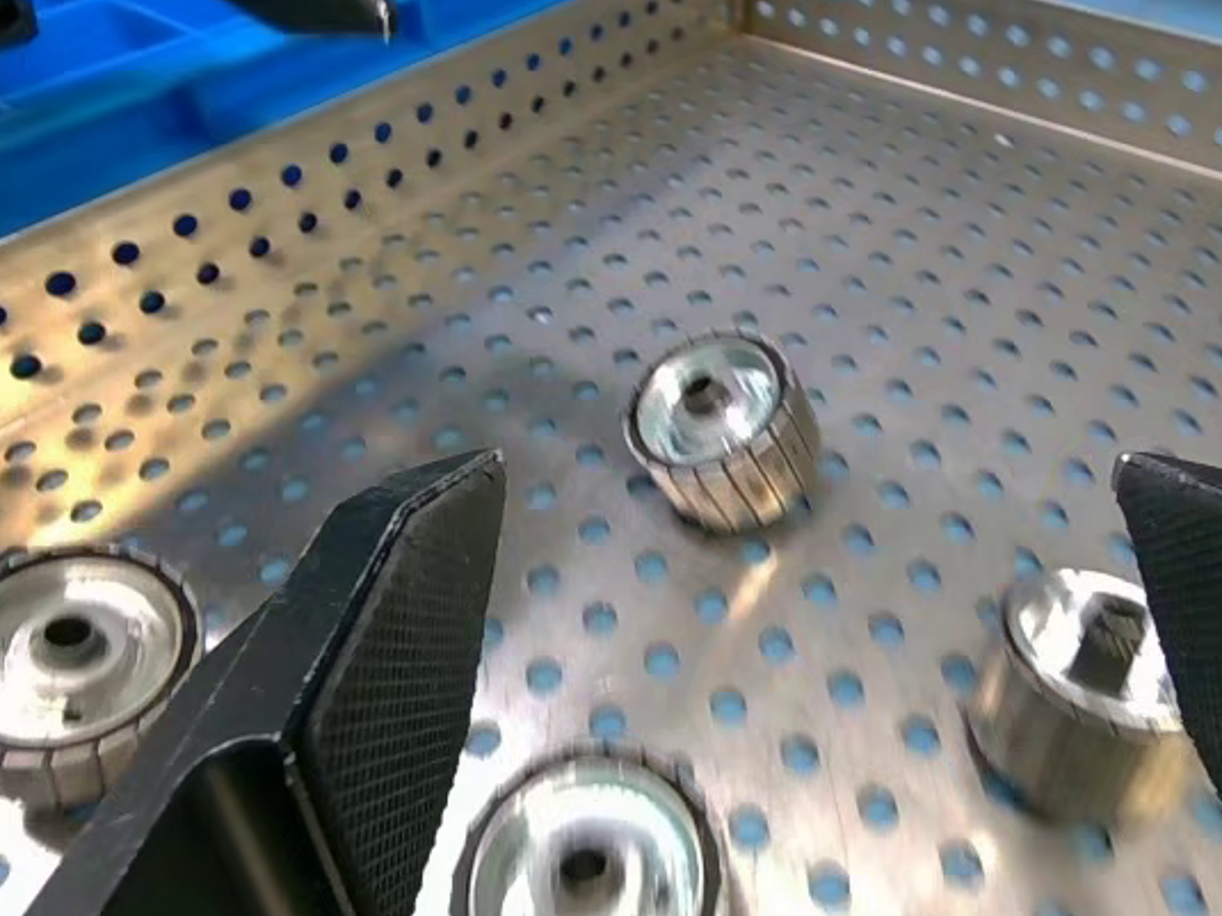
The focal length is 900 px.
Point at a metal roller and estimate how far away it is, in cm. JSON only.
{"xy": [718, 416], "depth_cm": 18.6}
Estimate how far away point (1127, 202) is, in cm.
27.6
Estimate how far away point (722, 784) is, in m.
0.149
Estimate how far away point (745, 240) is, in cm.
26.0
